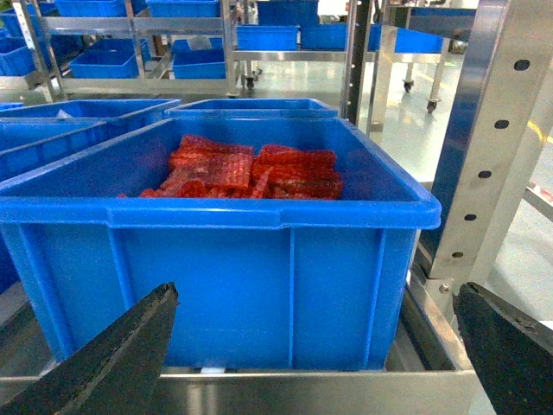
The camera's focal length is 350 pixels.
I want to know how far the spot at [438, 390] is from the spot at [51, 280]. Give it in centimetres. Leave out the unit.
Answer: 33.7
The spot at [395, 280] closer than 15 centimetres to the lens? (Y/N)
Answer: N
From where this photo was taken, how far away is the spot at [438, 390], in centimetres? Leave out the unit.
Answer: 29.8
